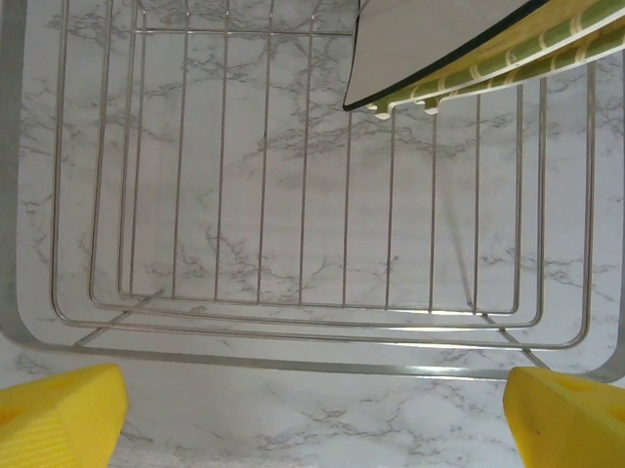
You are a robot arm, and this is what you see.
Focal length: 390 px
range to the rack at pixel (294, 312) (centimeters): 29.2
the white square plate at pixel (439, 40) depth (centimeters): 19.1
distance from camera to the yellow plate at pixel (527, 54) (centimeters): 17.5
the point at (595, 223) distance from lens (centimeters): 28.6
nearest to cam (the point at (170, 452)|the point at (20, 18)): point at (20, 18)
the point at (573, 301) distance from lens (centimeters): 28.5
